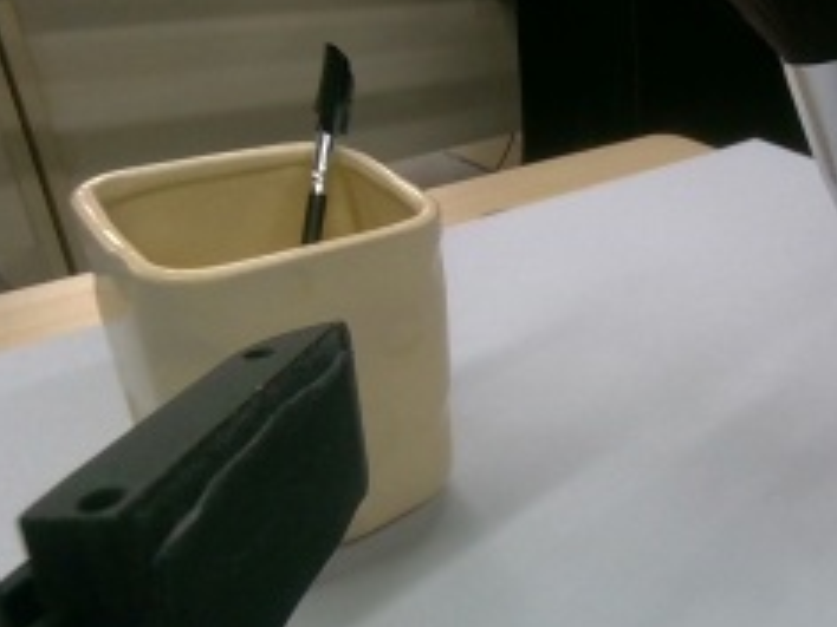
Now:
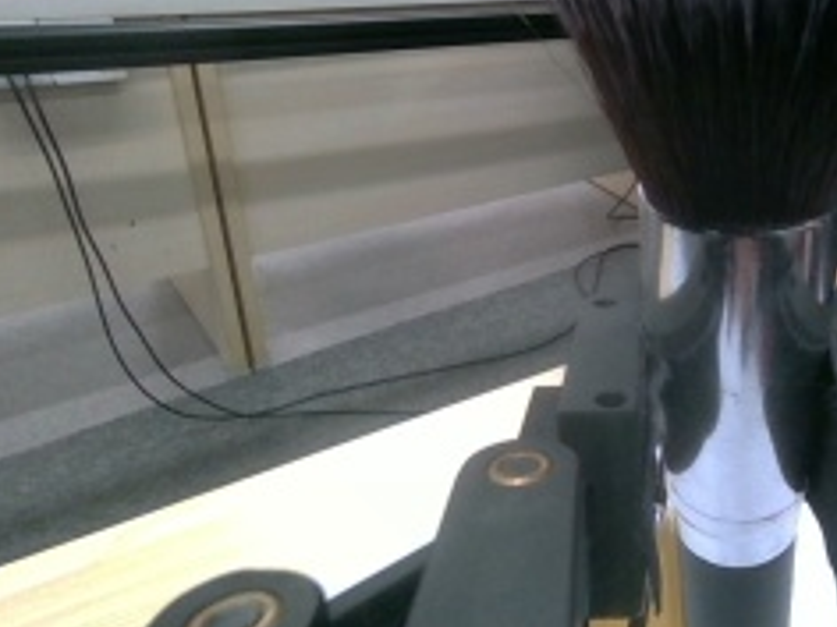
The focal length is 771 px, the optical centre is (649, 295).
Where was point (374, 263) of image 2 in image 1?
hidden
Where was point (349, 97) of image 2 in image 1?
[181, 60]
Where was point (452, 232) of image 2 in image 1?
hidden
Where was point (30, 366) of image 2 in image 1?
out of view
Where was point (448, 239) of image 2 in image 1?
hidden
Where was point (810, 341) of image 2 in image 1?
on the gripper
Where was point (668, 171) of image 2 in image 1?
on the gripper
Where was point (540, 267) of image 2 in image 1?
hidden
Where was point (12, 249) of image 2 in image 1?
out of view
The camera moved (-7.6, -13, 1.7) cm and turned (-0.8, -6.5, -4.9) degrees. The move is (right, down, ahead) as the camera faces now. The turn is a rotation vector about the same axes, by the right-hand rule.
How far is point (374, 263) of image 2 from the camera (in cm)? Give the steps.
In image 1: hidden, so can't triangulate
Depth by eye ≈ 166.3 cm
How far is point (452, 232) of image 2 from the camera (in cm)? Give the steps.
In image 1: hidden, so can't triangulate
Depth by eye ≈ 179.3 cm
